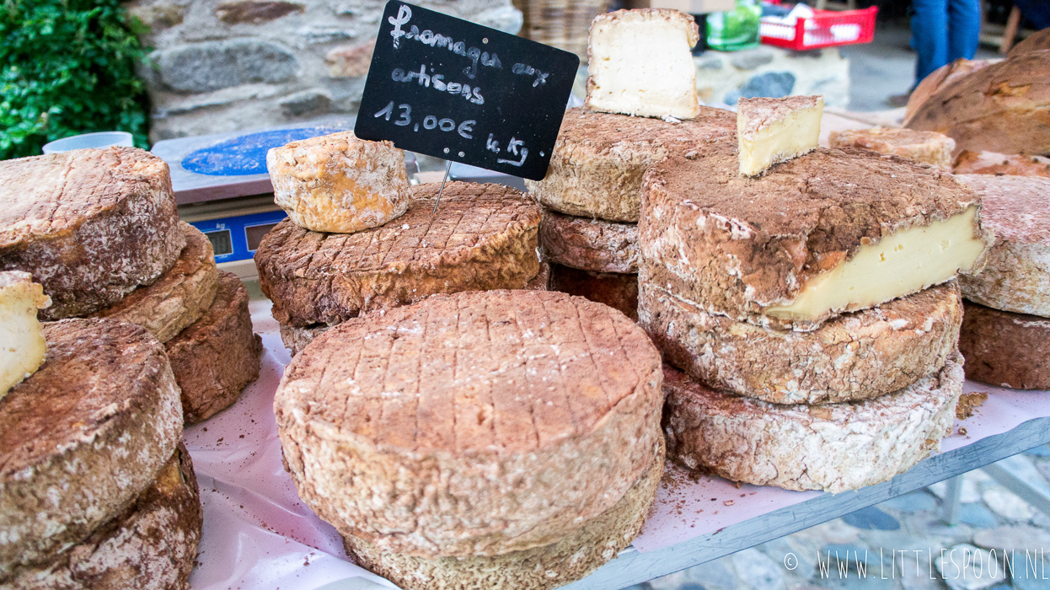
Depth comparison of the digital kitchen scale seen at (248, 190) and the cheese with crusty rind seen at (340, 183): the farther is the digital kitchen scale.
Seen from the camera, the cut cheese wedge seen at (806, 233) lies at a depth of 51 cm.
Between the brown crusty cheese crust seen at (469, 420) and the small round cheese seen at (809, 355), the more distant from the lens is the small round cheese.
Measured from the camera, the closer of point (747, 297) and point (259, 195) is point (747, 297).
